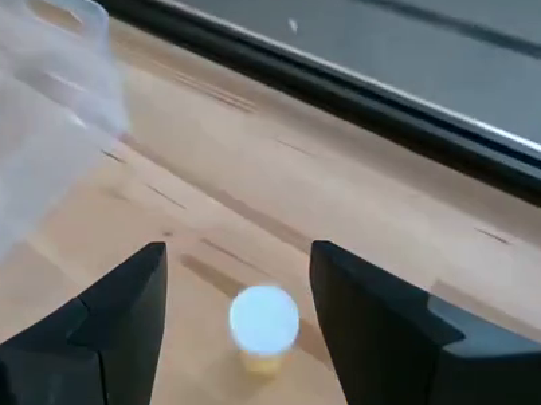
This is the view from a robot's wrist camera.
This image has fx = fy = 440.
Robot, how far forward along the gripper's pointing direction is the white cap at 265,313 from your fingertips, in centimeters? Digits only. 3.9
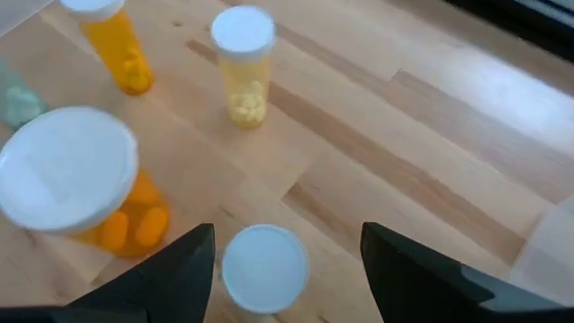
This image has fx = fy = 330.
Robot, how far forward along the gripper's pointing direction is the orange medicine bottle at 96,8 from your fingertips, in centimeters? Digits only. 5.9
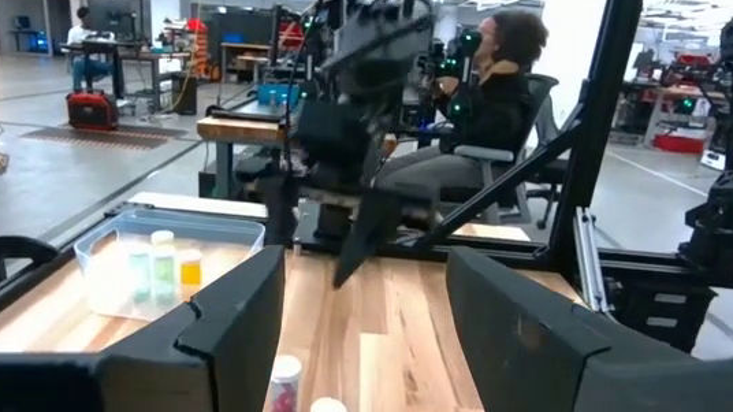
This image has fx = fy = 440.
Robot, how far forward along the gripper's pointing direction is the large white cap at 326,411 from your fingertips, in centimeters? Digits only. 15.3
